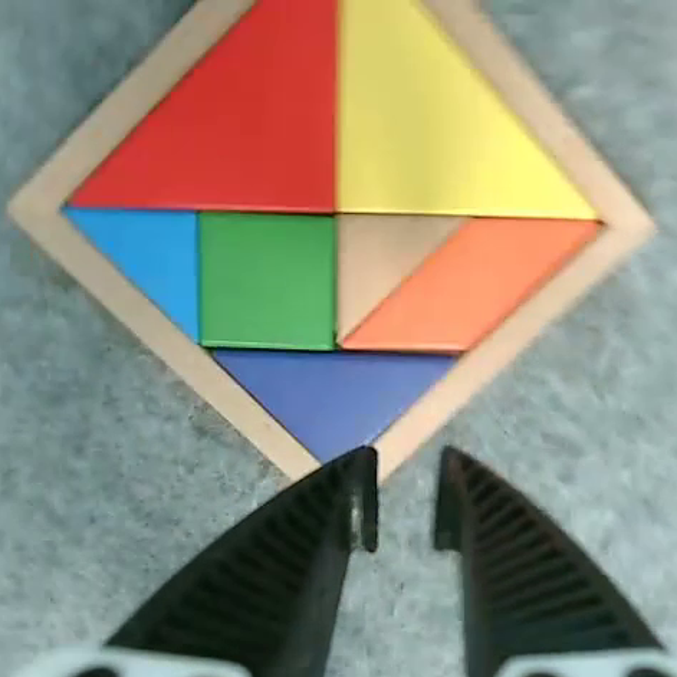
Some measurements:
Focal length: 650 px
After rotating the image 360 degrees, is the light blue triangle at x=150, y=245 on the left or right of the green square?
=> Left
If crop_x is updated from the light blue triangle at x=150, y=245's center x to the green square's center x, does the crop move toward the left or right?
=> Right
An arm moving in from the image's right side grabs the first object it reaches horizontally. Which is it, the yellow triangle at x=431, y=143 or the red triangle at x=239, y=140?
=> The yellow triangle
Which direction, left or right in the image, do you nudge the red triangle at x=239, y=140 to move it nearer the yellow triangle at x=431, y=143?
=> Right
